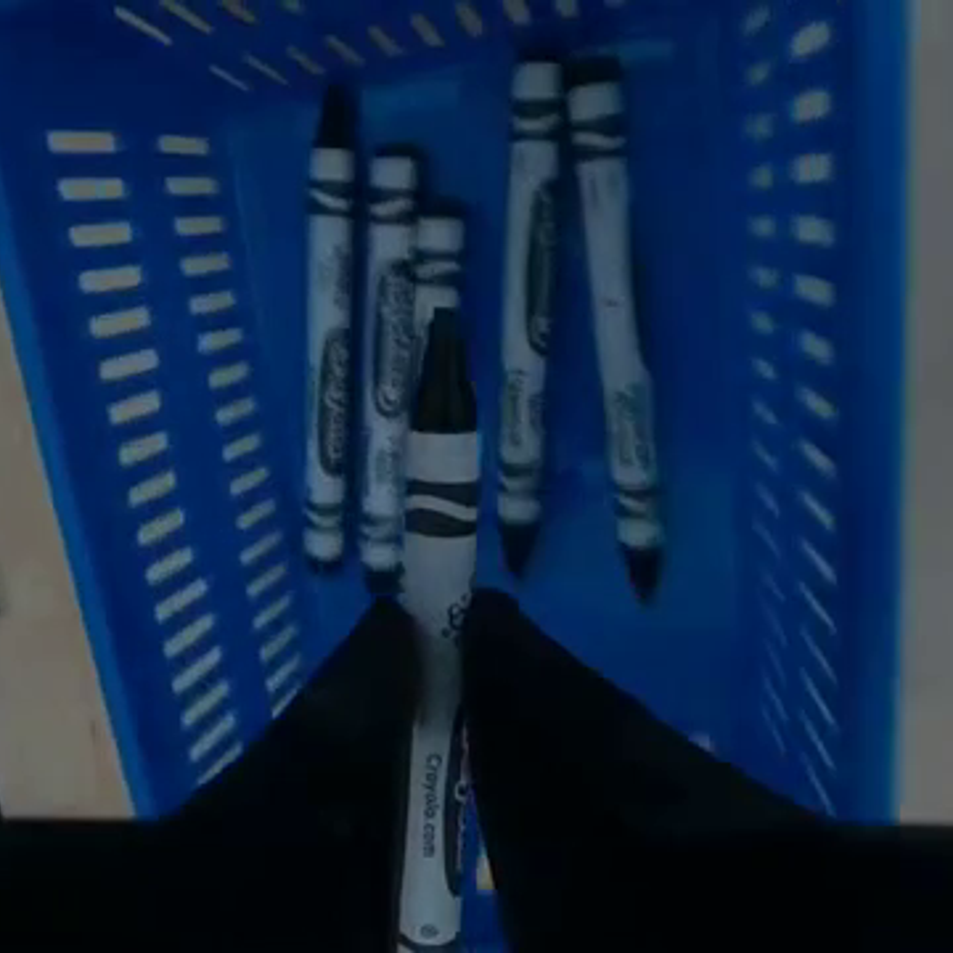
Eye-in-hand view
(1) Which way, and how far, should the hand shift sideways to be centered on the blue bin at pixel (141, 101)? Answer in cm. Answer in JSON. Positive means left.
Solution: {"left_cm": 4.6}
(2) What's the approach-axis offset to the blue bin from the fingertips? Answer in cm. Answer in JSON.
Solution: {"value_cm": 6.0}
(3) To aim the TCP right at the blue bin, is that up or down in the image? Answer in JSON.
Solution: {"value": "up"}
